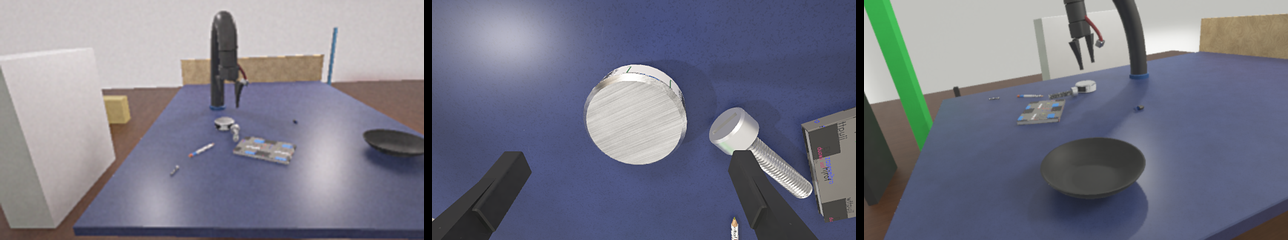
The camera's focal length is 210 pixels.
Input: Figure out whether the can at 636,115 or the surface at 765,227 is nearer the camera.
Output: surface at 765,227
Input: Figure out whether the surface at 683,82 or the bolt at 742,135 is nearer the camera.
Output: bolt at 742,135
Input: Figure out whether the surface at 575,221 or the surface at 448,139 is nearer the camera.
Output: surface at 448,139
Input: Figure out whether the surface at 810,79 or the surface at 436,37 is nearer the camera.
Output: surface at 810,79
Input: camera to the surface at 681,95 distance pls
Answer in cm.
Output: 17.4
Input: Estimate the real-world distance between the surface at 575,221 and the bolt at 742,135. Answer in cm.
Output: 25.1
